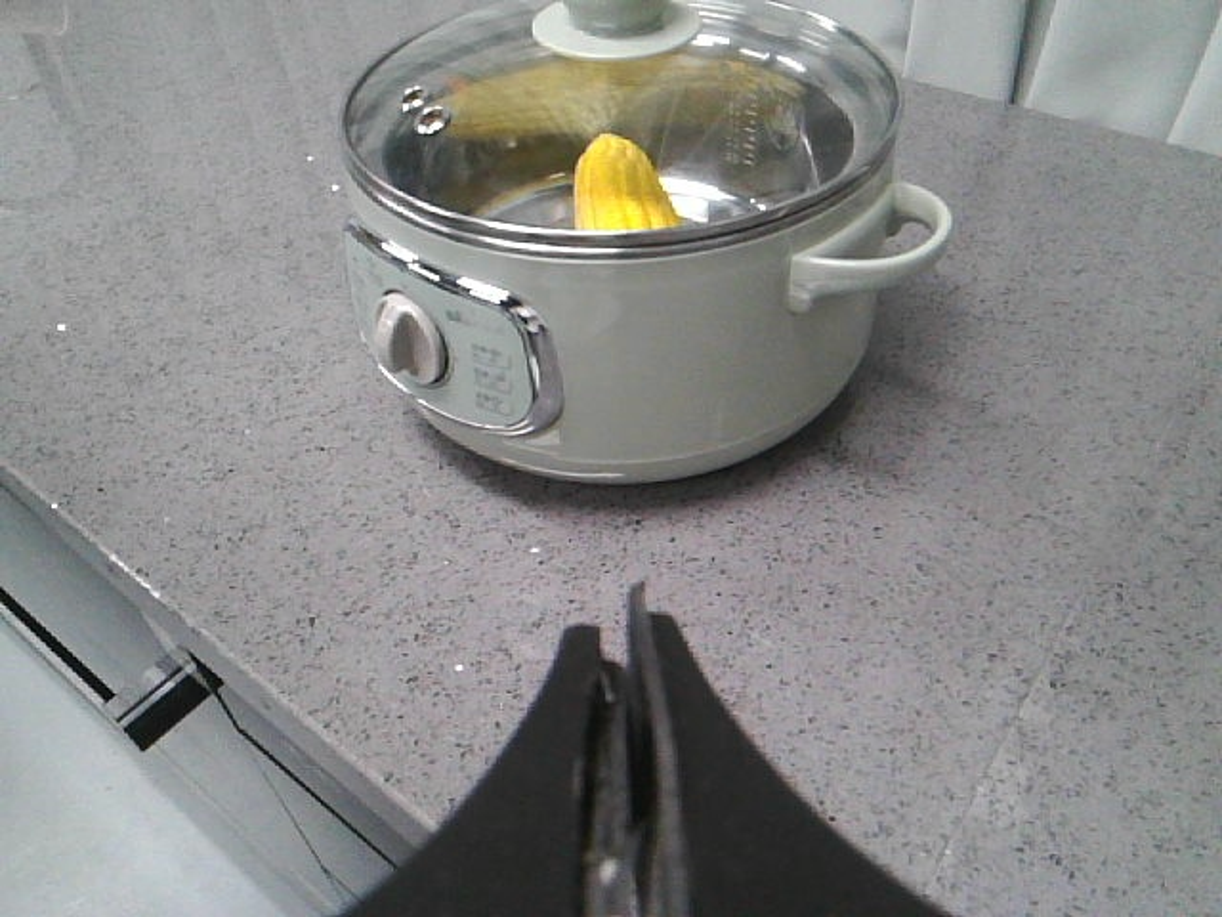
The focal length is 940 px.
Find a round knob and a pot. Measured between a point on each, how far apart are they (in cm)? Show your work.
Round knob: pixel (409, 344), depth ≈ 37.8 cm
Pot: pixel (587, 354), depth ≈ 35.1 cm
Difference in the image plane ≈ 7.2 cm
Depth difference = 37.8 - 35.1 = 2.7 cm
Straight-line distance = √(difference in the image plane² + depth difference²) = √(7.2² + 2.7²) = 7.7 cm
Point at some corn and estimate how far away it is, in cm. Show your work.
Pixel: (617, 190)
Edges: (575, 182), (659, 182)
Apparent span = 659 - 575 = 84 px
Actual span ≈ 4.3 cm
Depth = focal length · actual span / apparent span = 940 · 4.3 / 84 = 48.1 cm
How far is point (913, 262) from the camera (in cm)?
33.9
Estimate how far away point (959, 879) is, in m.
0.303
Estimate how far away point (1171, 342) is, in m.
0.491
